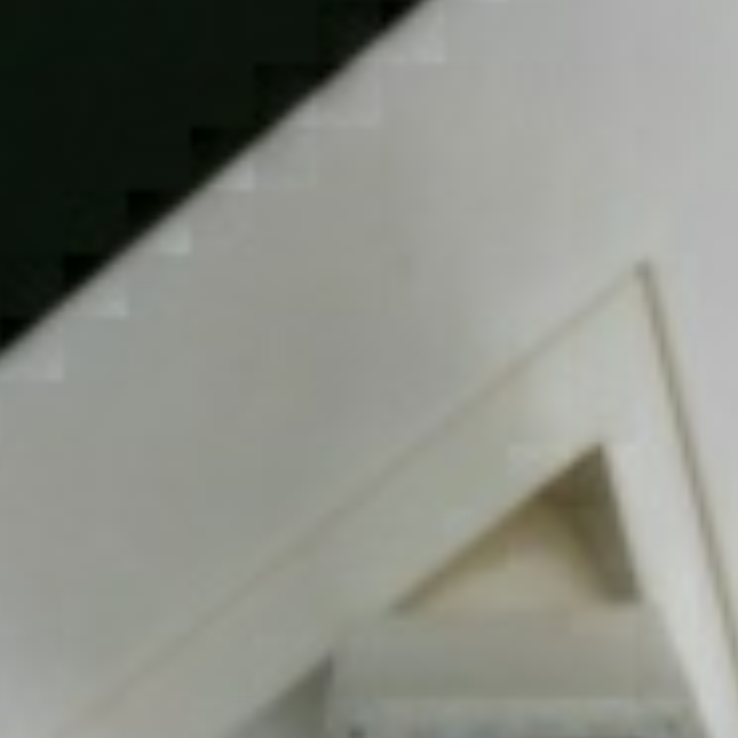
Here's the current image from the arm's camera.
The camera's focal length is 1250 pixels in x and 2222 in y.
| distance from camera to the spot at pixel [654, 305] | 11 cm. |
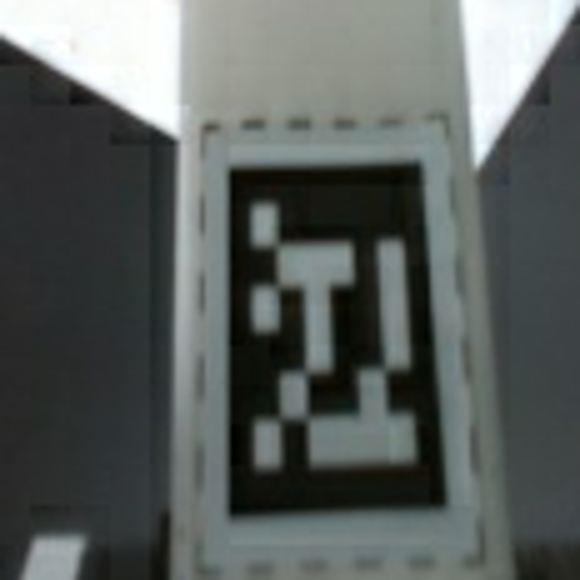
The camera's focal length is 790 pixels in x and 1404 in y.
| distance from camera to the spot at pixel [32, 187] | 21 cm. |
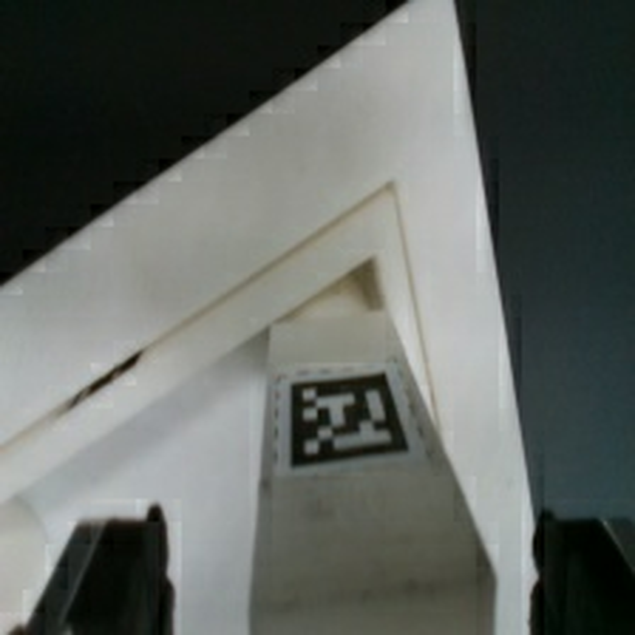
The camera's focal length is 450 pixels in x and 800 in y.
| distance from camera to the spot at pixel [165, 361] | 11 cm. |
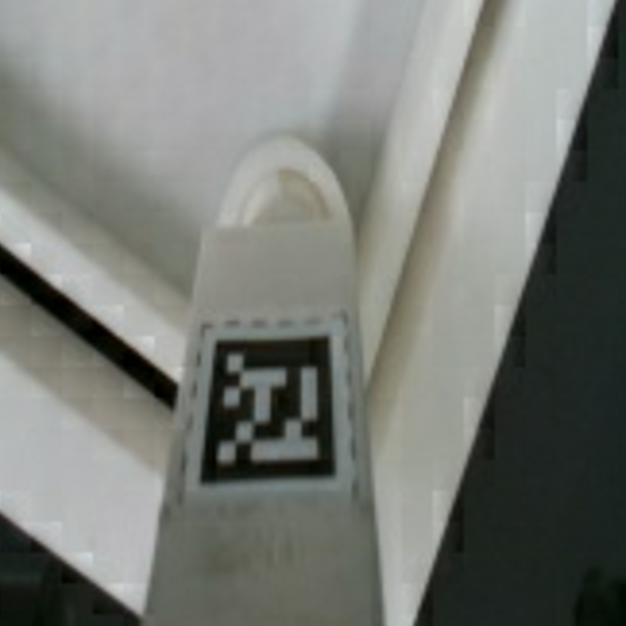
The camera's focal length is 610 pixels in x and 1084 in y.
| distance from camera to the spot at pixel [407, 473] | 15 cm. |
